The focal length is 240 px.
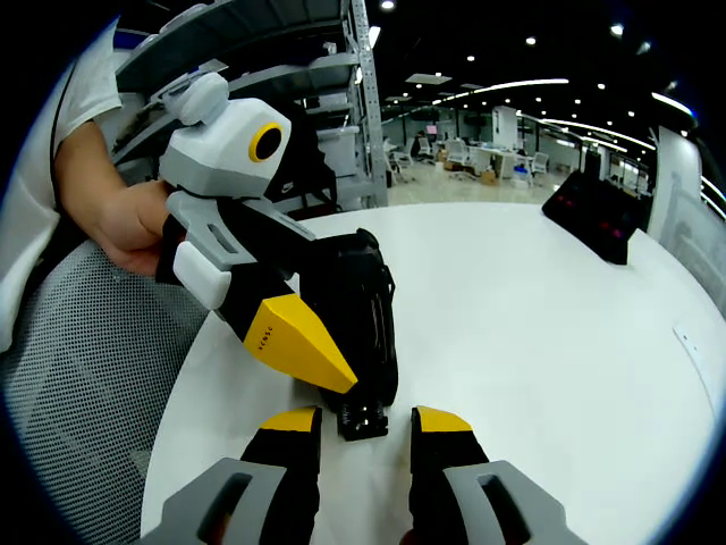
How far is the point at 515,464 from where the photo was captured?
87mm

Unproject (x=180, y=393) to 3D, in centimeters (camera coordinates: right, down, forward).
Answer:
(-15.5, 8.8, 14.2)

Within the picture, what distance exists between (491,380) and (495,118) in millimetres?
6284

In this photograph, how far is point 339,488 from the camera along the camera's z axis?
0.094 m

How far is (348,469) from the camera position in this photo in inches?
4.06

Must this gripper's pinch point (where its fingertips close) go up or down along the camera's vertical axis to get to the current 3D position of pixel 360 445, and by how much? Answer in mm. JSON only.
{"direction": "down", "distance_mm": 27}

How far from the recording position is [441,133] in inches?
186.83

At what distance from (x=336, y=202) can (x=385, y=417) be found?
0.938 metres

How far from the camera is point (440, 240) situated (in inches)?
12.29

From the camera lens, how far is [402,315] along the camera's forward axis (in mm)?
201

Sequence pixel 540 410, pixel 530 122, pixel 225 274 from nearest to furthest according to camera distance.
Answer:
pixel 225 274 → pixel 540 410 → pixel 530 122

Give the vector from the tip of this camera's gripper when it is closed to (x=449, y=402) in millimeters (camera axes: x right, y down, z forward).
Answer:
(48, 9, 6)

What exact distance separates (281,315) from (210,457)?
4.82 inches

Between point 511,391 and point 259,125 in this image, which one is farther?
point 511,391

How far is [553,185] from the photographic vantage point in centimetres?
334.4

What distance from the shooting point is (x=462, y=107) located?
4290 millimetres

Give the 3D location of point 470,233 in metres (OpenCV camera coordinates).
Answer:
(0.153, -0.081, 0.324)

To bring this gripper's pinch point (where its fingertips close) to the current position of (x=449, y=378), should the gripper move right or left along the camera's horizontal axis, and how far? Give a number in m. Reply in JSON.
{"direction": "right", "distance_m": 0.052}

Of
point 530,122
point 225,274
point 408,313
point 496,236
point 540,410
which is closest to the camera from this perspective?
point 225,274

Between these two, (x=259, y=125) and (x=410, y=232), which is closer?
(x=259, y=125)

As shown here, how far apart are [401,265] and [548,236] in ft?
0.881

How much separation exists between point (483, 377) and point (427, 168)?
17.086 ft

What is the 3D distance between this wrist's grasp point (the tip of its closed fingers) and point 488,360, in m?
0.088

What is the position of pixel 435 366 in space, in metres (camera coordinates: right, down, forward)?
(0.047, 0.054, 0.155)

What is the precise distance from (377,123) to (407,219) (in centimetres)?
58.6

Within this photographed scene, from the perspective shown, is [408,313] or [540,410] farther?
[408,313]

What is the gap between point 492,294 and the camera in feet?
0.684
